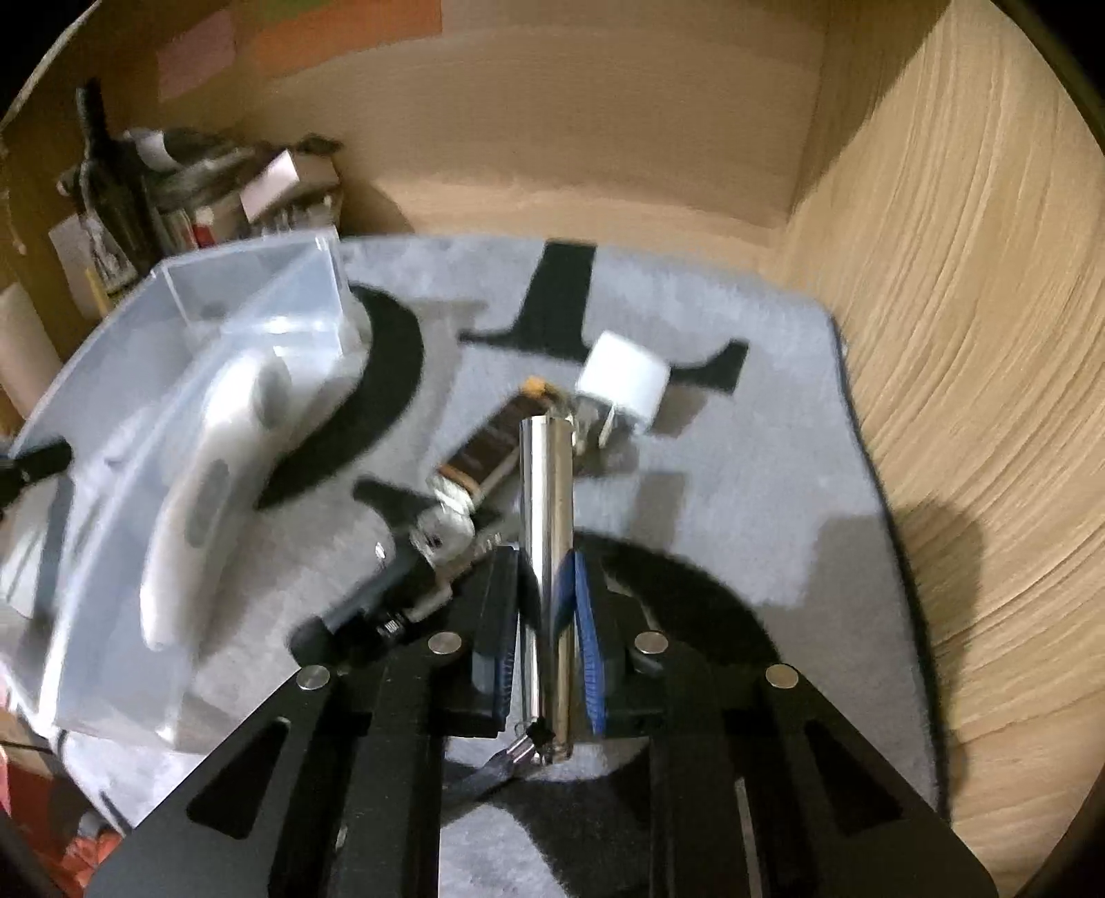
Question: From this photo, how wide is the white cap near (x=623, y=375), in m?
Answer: 0.037 meters wide.

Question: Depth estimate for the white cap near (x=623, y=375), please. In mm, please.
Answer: Estimated at 180 millimeters.

